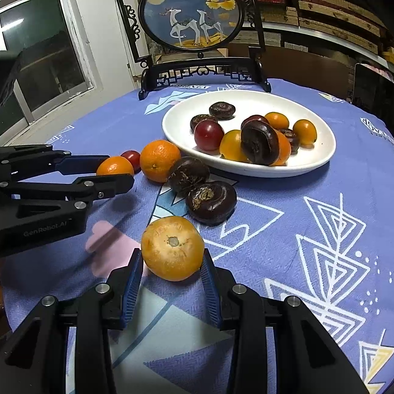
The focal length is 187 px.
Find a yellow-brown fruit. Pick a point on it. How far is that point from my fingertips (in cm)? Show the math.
Where the fingertips would meet: at (173, 257), depth ≈ 12.9 cm
Yellow-brown fruit: at (172, 248), depth ≈ 10.9 cm
Forward = object depth - fingertip depth = 10.9 - 12.9 = -2.0 cm
Right of the fingertips ≈ -0.1 cm
Down from the fingertips ≈ -1.2 cm
Total distance = sqrt(forward^2 + right^2 + down^2) = sqrt((-2.0)^2 + (-0.1)^2 + (-1.2)^2) = 2.3 cm
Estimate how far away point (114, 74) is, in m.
1.154
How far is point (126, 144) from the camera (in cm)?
29.5
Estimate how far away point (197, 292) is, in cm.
12.6
